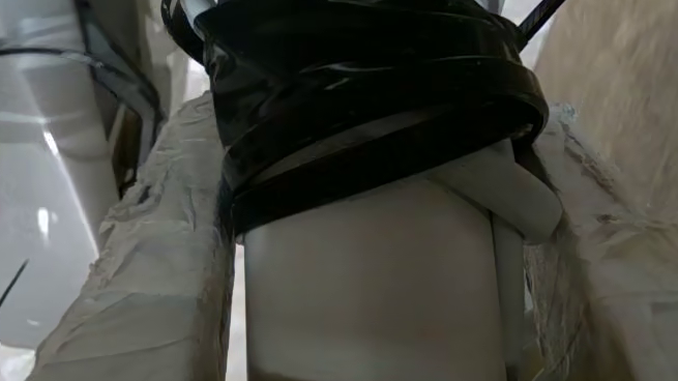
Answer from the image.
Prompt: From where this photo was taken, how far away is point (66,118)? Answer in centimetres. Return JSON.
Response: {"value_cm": 55.9}

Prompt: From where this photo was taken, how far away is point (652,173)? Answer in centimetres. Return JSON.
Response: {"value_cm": 60.9}

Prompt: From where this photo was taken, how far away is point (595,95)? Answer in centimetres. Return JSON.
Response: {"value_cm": 72.1}

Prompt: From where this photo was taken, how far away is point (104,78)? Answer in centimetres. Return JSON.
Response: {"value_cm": 57.4}

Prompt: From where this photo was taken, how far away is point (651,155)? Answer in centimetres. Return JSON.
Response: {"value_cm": 61.3}

